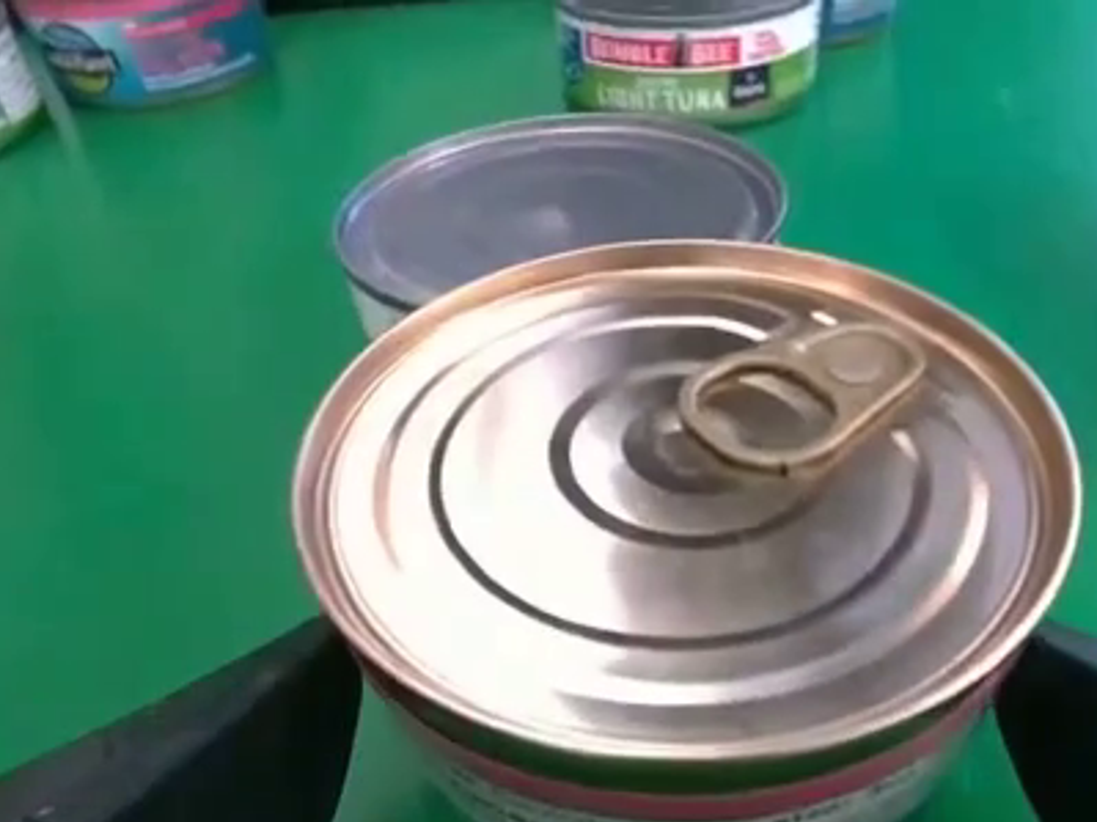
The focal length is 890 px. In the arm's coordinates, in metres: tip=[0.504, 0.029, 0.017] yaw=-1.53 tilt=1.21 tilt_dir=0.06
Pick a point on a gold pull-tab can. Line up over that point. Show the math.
Gold pull-tab can: at (685, 523)
Where the gripper would land: (676, 649)
Offset right in the image ≈ 0.001 m
Offset up in the image ≈ -0.004 m
Image right, in the arm's axes = (cos(yaw), sin(yaw)) = (cos(-1.53), sin(-1.53)) = (0.041, -0.999)
Image up, in the arm's axes = (-sin(yaw), cos(yaw)) = (0.999, 0.041)
Move = offset right * image right + offset up * image up = 0.001 * (0.041, -0.999) + (-0.004) * (0.999, 0.041) = (-0.004, -0.001) m
New position = tip + move = (0.504, 0.029) + (-0.004, -0.001) = (0.500, 0.028) m
Length of the move = sqrt((-0.004)^2 + (-0.001)^2) = 0.004 m
Lined up before moving (within 0.02 m)? 0.004 < 0.02, so yes
